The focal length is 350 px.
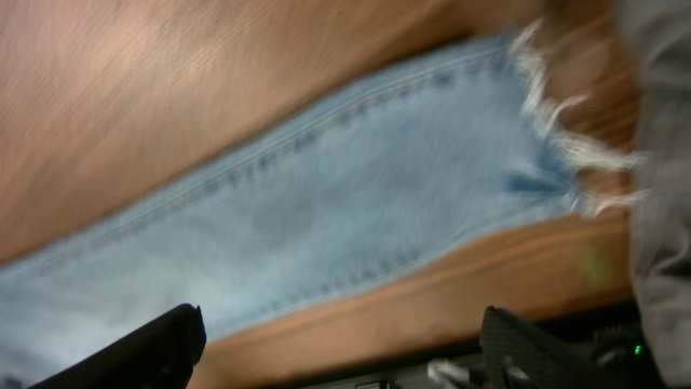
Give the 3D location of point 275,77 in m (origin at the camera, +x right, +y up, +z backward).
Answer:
(-0.036, 0.063, -0.190)

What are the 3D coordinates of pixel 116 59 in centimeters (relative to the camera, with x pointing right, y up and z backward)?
(-12.7, 7.4, -19.4)

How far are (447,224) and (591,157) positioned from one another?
0.09m

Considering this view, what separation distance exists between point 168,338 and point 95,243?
29.3 cm

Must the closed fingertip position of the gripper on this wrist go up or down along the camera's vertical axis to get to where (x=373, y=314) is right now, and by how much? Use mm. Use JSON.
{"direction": "down", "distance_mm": 79}

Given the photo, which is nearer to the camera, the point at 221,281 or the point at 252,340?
the point at 221,281

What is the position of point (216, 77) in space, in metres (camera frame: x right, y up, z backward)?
(-0.070, 0.064, -0.194)

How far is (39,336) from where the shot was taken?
1.496 ft

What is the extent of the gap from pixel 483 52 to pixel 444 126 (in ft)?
0.14

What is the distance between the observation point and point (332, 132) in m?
0.21

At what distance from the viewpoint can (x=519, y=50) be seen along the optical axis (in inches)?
6.54

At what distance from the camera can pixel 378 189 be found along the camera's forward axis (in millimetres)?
231

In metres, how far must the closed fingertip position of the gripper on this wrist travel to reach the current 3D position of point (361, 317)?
0.25

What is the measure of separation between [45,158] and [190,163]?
11.1 centimetres

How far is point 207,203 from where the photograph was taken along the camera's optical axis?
0.26 metres

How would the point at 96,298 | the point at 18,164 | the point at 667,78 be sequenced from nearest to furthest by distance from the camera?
the point at 667,78 < the point at 18,164 < the point at 96,298

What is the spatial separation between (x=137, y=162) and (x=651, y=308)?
1.214 feet

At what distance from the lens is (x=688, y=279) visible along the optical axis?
21.5cm

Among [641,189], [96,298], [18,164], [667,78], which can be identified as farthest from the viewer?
[96,298]

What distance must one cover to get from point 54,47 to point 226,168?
0.11 meters

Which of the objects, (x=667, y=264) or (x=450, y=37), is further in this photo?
(x=667, y=264)

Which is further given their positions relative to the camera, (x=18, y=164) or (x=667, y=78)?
(x=18, y=164)

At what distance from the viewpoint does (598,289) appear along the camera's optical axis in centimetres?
26.9

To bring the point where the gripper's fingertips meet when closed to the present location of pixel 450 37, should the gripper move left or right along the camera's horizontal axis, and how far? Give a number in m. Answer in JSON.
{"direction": "right", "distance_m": 0.052}

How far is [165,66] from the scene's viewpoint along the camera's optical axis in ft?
0.63

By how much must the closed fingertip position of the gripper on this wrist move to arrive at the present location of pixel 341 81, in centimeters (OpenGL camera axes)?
(0.0, 9.4, -9.2)

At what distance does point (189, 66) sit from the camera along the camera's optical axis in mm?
192
